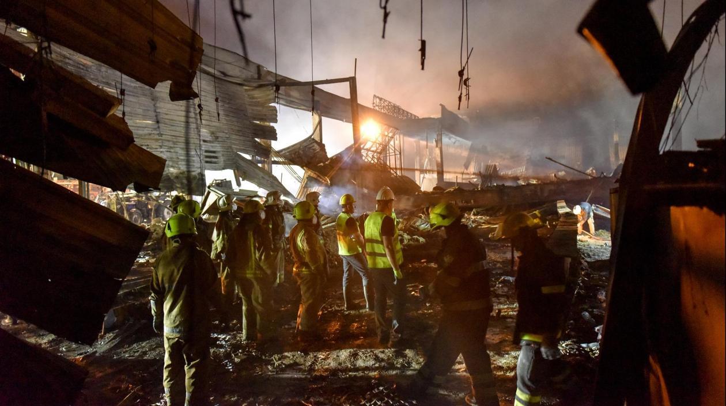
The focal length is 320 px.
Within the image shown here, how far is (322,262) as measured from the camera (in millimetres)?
5359

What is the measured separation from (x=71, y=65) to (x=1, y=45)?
677cm

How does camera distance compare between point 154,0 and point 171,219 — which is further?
point 171,219

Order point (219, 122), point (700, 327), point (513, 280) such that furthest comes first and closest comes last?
point (219, 122) > point (513, 280) > point (700, 327)

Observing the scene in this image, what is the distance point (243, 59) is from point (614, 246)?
1178cm

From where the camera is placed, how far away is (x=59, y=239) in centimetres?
221

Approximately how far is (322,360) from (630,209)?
4.10 m

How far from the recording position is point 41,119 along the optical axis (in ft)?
7.07

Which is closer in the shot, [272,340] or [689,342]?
[689,342]

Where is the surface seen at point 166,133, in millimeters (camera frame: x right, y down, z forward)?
(-5561, -1960, 9023)

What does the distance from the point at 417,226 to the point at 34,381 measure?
12.6 metres

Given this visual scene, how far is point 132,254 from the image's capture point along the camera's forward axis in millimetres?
2469

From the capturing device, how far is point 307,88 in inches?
622

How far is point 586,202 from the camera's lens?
14.6m

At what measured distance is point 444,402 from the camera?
3.53 meters

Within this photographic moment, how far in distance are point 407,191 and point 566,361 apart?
597 inches

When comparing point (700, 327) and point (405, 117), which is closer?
point (700, 327)

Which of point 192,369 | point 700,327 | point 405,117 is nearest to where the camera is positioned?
point 700,327

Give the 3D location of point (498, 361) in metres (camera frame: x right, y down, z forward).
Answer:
(1.83, 2.16, 4.32)

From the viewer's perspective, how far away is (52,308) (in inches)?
90.9

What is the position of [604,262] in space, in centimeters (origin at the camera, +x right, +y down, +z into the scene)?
(638, 157, 841)

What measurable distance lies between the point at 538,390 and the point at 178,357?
362 cm

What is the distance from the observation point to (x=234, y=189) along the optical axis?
1145 cm
